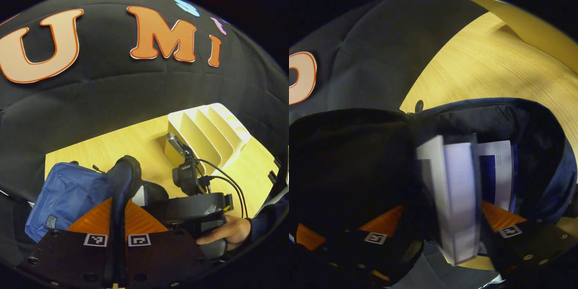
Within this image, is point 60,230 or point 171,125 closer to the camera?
point 60,230

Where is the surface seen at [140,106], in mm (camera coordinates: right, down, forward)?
(-12, -209, 611)

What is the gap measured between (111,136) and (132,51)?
1.529 ft

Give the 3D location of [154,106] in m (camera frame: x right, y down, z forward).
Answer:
(0.061, -0.229, 0.656)

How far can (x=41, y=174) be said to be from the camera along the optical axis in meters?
0.512

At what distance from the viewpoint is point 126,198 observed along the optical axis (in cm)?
12.8

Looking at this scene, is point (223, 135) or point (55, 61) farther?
point (223, 135)

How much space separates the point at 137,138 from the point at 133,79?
315 millimetres

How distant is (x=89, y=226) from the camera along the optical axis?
74mm

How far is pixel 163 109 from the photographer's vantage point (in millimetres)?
713

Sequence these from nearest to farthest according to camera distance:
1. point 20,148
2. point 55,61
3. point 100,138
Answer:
point 55,61, point 20,148, point 100,138

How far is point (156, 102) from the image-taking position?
64.0 cm

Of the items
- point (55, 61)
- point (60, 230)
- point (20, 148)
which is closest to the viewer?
point (60, 230)

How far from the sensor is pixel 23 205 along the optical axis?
379 millimetres

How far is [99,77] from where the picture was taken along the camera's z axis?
14.98 inches

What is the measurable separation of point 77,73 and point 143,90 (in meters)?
0.297

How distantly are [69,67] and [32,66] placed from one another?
13.3 cm

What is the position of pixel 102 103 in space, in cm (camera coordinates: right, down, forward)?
(-16.6, -19.6, 48.7)

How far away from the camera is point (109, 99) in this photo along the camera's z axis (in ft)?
1.587

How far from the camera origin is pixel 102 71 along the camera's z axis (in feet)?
1.210

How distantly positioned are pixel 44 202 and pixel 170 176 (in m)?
0.444

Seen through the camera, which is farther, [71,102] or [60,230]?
[71,102]

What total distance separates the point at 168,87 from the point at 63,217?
2.379 ft
